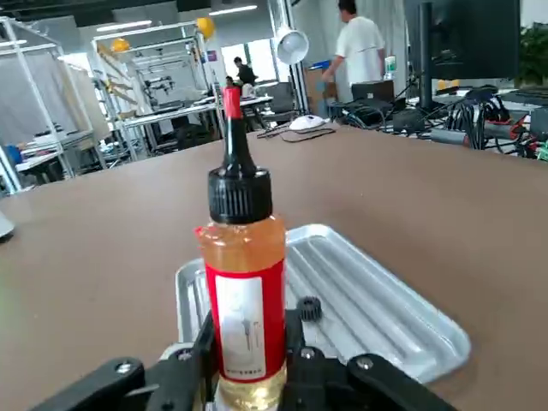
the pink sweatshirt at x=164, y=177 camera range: No pink sweatshirt in view
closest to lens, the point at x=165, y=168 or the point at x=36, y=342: The point at x=36, y=342
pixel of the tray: x=385, y=325
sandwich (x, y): Not visible
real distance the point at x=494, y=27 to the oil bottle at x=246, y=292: 106 centimeters
